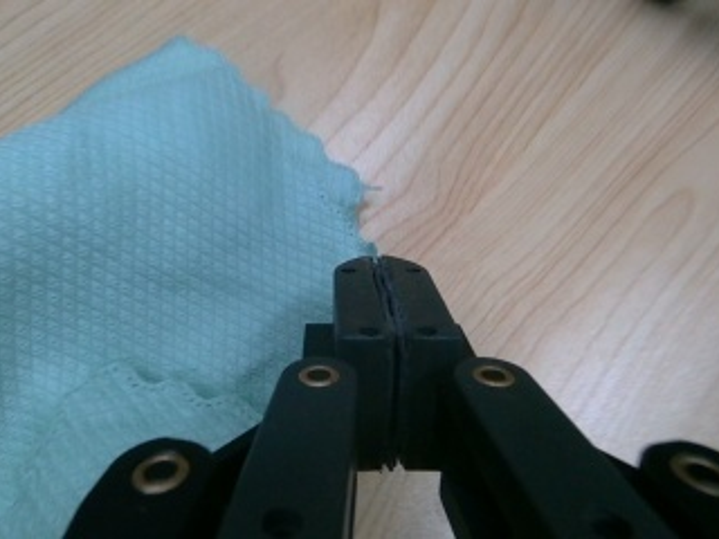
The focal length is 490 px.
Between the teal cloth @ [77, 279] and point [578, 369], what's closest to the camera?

The teal cloth @ [77, 279]

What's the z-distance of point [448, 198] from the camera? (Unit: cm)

15.1 cm

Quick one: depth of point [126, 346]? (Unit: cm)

10.6 cm

